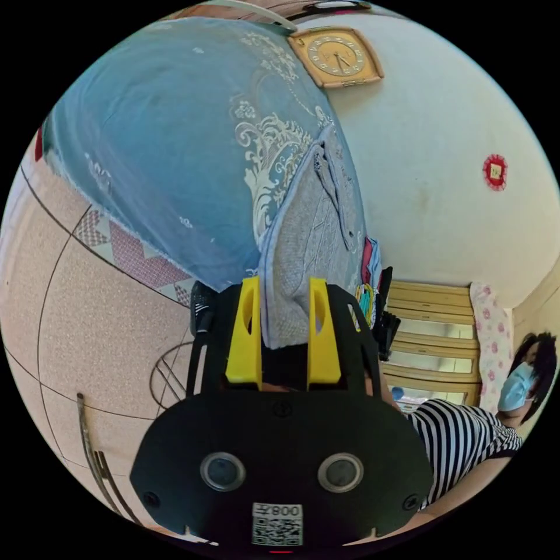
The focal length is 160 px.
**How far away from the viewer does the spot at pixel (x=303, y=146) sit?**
11.9 inches

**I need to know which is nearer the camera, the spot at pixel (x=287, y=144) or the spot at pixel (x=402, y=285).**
the spot at pixel (x=287, y=144)

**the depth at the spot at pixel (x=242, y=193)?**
7.2 inches

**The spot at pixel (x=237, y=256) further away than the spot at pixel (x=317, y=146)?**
no

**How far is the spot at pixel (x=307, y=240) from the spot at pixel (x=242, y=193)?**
6.8 inches

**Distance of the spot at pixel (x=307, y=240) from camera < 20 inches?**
yes

